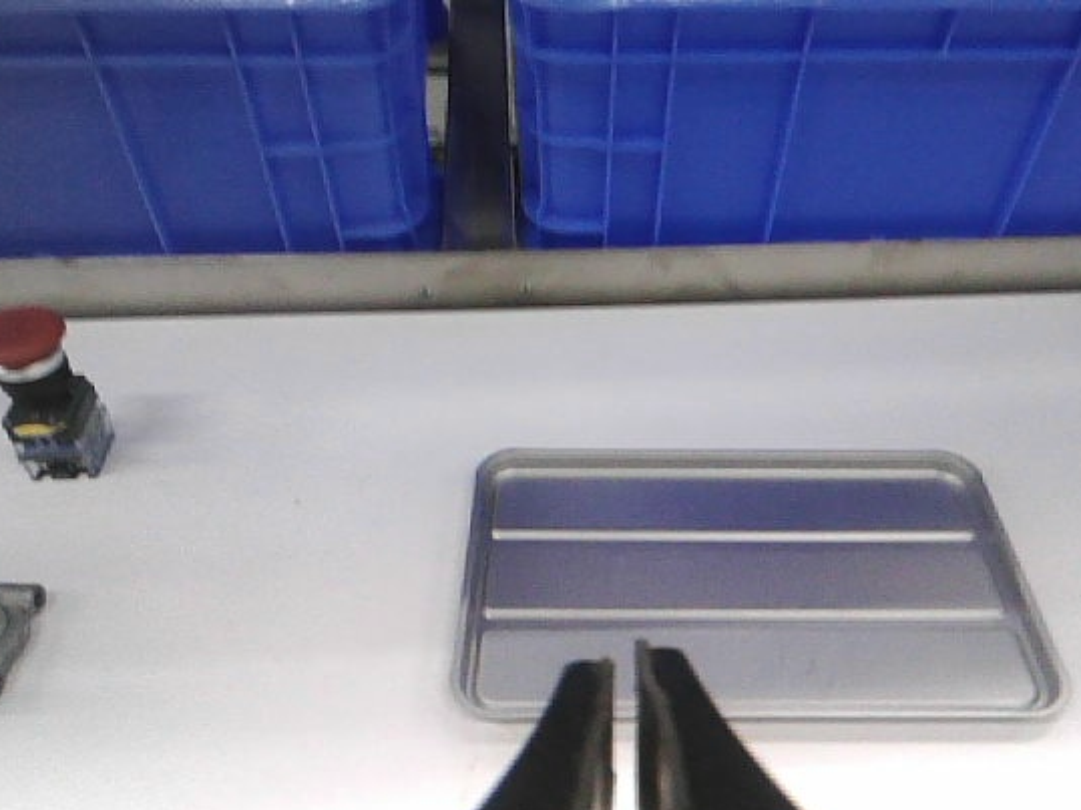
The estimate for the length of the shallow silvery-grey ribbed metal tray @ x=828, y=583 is 23.5 centimetres.
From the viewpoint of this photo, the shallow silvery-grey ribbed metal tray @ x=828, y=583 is 42.4 centimetres away.
